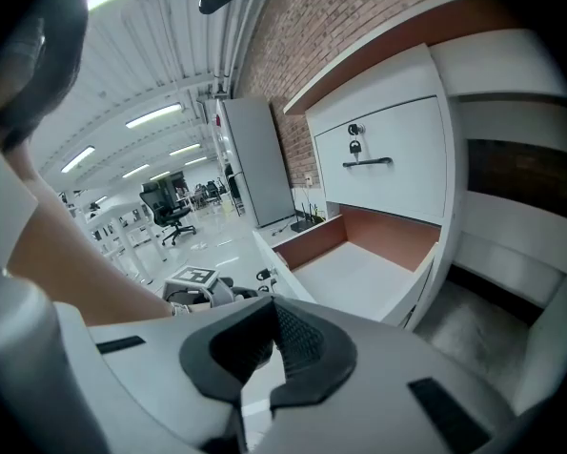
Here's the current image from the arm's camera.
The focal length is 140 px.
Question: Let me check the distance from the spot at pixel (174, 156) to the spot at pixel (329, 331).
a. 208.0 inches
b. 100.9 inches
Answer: a

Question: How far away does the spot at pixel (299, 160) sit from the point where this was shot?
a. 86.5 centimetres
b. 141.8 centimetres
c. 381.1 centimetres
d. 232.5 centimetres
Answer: b

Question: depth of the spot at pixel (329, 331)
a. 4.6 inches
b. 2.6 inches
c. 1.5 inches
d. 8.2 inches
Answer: b

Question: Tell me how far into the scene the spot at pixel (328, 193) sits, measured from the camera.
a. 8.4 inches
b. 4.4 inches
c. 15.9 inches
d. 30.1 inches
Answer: c

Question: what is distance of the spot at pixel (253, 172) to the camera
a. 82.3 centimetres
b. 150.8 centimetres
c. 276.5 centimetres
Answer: b

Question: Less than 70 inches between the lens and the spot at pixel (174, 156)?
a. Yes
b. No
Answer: b

